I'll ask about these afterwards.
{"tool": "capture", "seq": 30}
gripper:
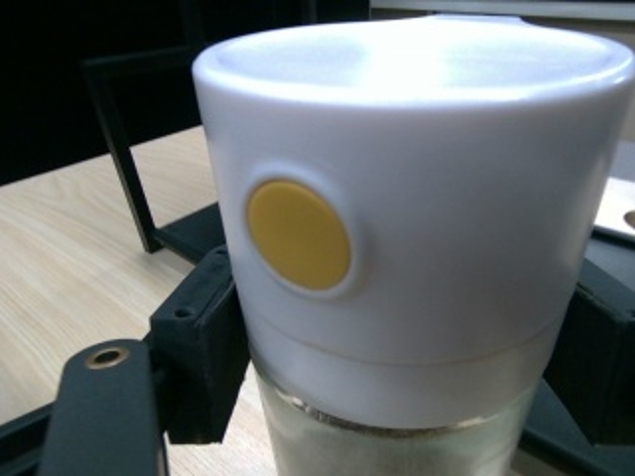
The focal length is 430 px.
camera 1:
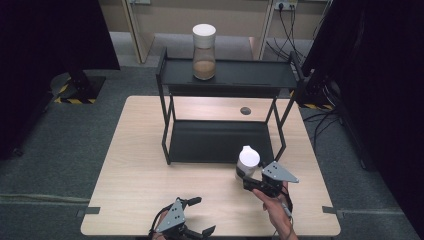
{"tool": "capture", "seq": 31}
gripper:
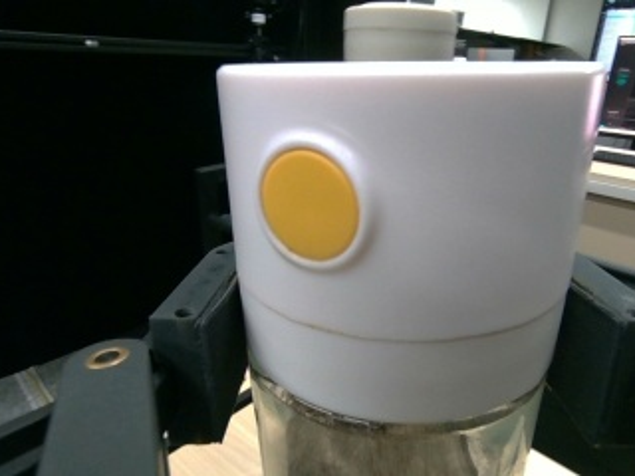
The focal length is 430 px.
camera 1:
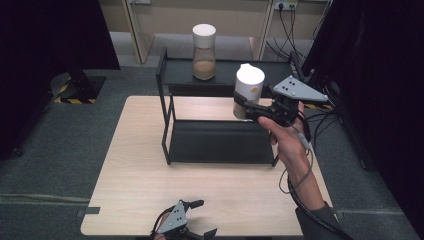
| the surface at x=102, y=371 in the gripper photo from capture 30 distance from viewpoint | 65 millimetres |
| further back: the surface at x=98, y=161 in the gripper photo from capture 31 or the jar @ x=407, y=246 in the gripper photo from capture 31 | The surface at x=98, y=161 in the gripper photo from capture 31 |
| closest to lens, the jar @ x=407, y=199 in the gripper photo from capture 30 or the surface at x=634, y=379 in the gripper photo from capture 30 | The jar @ x=407, y=199 in the gripper photo from capture 30 |
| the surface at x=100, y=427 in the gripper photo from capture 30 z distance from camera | 54 millimetres |
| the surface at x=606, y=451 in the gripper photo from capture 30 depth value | 158 millimetres |
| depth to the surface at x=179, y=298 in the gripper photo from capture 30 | 76 millimetres |
